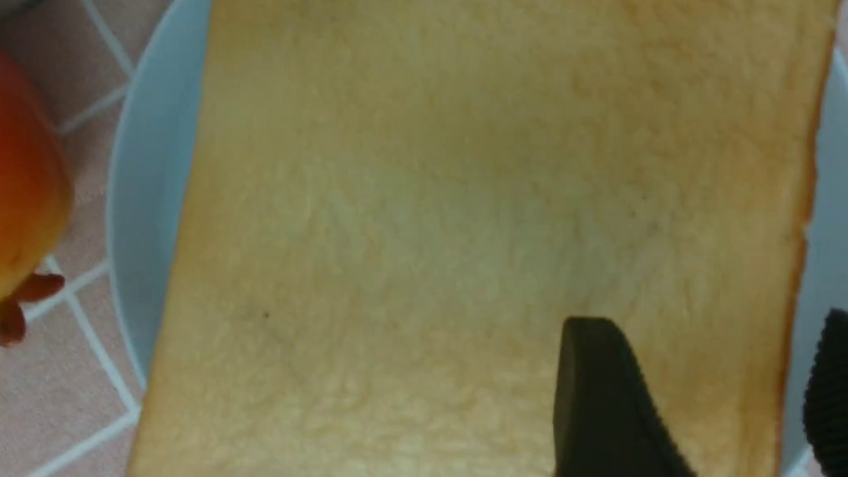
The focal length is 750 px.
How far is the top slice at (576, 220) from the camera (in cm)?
16.3
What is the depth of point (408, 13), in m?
0.171
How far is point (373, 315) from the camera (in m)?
0.165
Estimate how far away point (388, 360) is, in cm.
16.3
